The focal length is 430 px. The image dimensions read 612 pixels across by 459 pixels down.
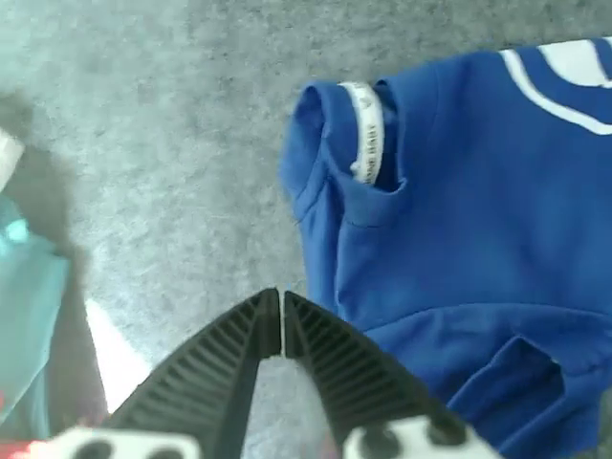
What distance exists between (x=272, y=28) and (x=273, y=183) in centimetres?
8.0

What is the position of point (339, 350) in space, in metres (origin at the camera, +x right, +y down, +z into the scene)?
(0.009, 0.029, 0.103)

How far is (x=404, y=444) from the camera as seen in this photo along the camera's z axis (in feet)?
0.238

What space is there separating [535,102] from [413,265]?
0.098 m

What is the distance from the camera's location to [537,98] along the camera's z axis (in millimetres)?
209

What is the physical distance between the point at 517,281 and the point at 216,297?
150 millimetres

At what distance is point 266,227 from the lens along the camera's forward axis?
224 mm

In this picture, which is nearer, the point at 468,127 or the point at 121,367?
the point at 468,127

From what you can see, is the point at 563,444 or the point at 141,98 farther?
the point at 141,98

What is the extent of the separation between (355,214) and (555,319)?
10.5 centimetres

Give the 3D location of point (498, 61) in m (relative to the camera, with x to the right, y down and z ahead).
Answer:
(0.093, -0.081, 0.208)

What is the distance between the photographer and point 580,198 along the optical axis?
0.675 feet

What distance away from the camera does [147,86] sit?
0.231m

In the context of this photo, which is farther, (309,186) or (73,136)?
(73,136)

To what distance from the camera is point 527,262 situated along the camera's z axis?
207 millimetres

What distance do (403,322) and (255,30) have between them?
16.5 centimetres

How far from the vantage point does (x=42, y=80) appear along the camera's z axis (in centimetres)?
23.8

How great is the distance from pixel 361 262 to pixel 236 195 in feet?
0.243

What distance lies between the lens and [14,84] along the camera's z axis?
24.0 centimetres

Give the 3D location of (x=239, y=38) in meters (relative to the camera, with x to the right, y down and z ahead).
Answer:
(-0.034, -0.100, 0.225)

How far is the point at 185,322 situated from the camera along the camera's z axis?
0.230m
